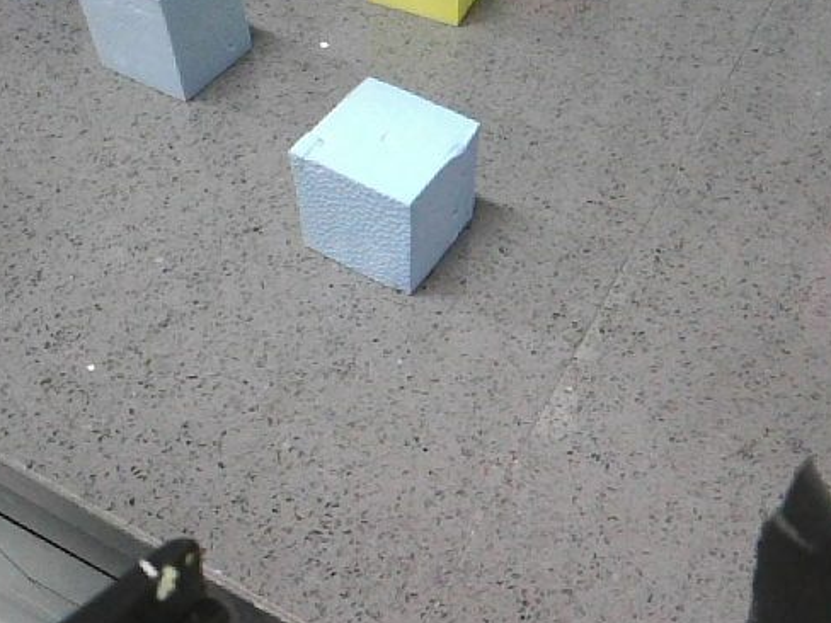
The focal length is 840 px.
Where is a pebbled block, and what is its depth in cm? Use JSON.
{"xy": [385, 182], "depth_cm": 34.7}
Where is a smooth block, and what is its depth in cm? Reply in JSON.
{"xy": [166, 28], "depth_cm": 42.1}
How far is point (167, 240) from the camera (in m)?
0.401
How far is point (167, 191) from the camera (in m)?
0.419
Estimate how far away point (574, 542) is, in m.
0.326
